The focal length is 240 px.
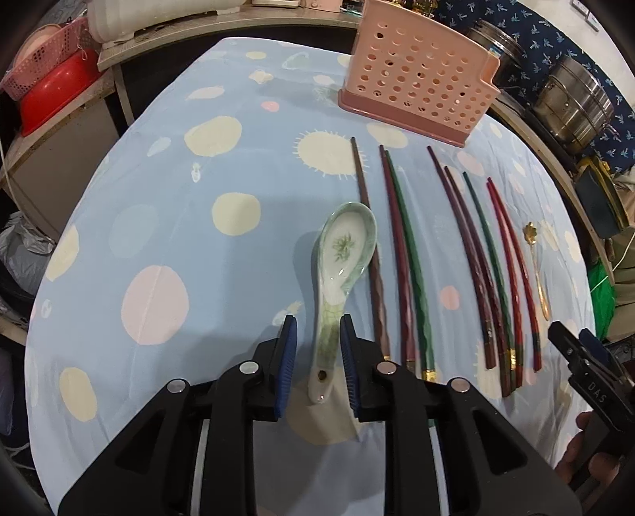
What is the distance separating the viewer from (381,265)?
0.165 m

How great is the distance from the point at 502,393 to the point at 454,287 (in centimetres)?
10.6

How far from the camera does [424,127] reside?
25.5 cm

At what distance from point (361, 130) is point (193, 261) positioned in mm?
210

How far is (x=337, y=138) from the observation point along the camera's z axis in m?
0.219

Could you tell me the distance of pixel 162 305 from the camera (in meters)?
0.119

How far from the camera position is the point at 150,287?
122 mm

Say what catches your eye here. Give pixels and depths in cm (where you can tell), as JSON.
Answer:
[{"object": "red basin", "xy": [55, 95]}, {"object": "pink perforated holder", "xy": [420, 91], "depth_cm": 21.4}, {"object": "white-and-green ceramic spoon", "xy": [345, 254], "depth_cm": 14.9}]

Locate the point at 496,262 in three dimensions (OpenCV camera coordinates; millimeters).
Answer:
(171, 4, 189)

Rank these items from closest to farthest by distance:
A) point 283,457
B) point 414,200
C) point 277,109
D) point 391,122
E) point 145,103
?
point 283,457
point 414,200
point 277,109
point 391,122
point 145,103

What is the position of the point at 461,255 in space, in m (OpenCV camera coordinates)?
(0.124, -0.002, 0.186)

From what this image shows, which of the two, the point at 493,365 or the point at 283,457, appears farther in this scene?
the point at 493,365

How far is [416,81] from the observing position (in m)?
0.203

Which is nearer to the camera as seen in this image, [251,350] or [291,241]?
[251,350]

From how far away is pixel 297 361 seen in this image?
12.5 centimetres

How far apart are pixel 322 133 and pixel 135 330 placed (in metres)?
0.225

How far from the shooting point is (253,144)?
190mm

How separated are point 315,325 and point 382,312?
44 millimetres
